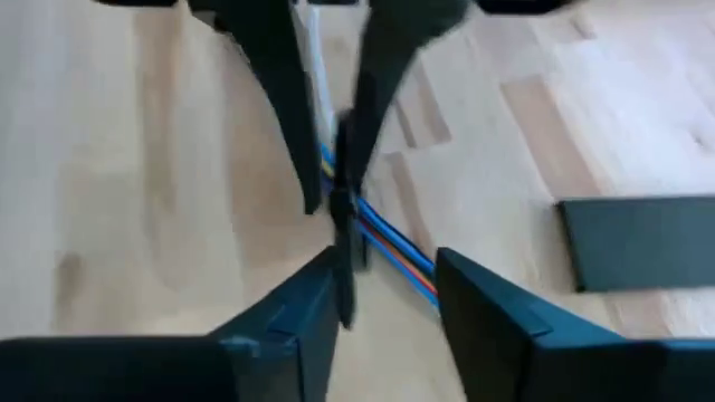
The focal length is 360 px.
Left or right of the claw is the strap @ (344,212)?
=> Left.
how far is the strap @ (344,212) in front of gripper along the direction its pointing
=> 2.6 cm.
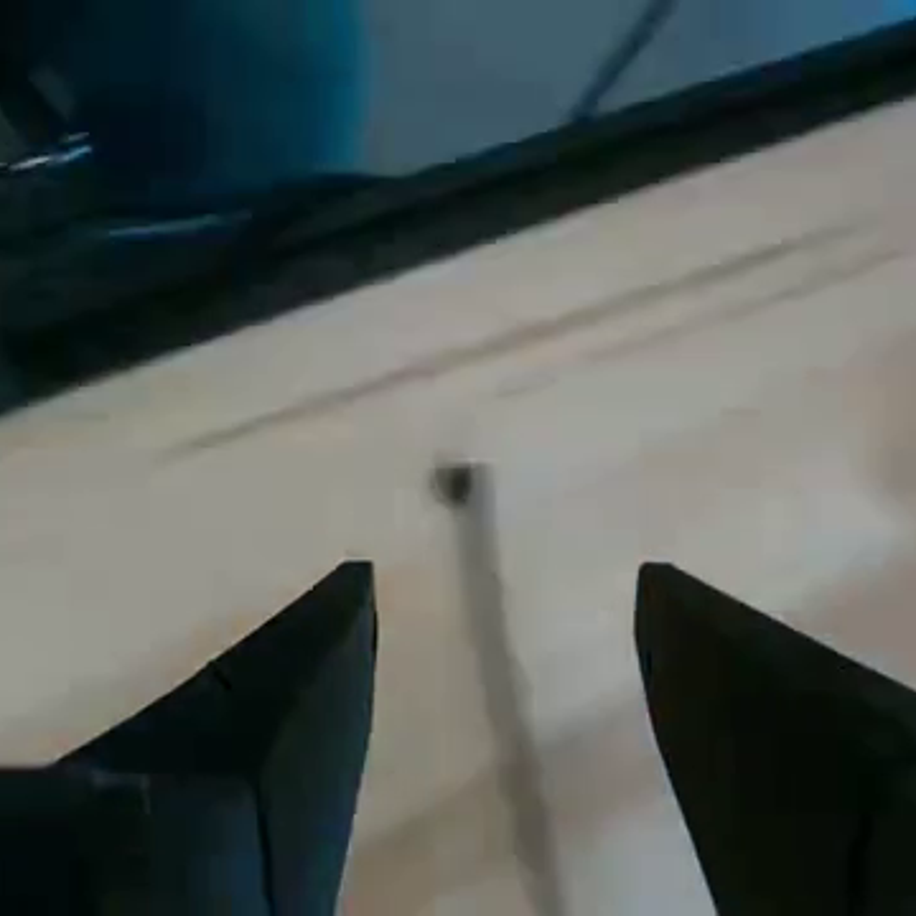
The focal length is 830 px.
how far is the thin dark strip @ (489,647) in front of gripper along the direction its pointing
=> 3.3 cm.
